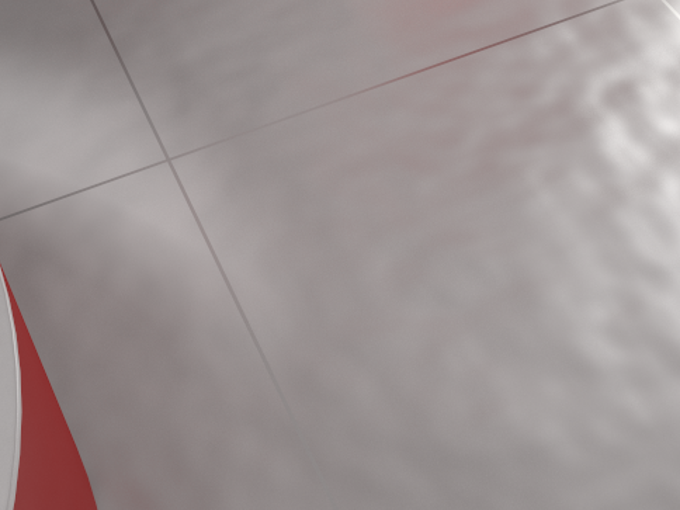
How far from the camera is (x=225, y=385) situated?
2.95 m

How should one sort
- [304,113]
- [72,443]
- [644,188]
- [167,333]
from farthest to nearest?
[304,113] > [644,188] > [167,333] > [72,443]

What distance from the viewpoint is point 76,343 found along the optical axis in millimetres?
3044

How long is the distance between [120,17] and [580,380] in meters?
1.81

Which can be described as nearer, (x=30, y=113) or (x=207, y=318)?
(x=207, y=318)

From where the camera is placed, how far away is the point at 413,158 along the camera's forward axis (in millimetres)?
3375

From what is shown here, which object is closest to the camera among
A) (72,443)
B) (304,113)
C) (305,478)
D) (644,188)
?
(72,443)

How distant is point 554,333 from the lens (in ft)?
9.88

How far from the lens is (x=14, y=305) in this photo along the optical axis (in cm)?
214

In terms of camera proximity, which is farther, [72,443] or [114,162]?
[114,162]

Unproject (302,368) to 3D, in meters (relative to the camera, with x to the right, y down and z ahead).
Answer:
(-0.09, 0.27, 2.97)

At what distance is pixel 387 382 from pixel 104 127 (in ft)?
3.82

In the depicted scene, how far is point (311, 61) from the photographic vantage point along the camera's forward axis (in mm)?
3626

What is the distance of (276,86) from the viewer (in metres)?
3.57

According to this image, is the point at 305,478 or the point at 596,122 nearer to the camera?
the point at 305,478

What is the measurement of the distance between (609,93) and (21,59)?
170 cm

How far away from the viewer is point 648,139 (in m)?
3.38

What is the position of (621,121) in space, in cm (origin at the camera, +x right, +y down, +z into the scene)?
(74, -36, 342)

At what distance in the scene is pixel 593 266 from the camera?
10.3 feet

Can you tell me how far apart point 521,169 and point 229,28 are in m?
1.00

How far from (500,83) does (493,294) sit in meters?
0.73

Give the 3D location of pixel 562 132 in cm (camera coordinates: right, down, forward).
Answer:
(59, -33, 341)

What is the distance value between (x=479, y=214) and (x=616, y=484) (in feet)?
2.63
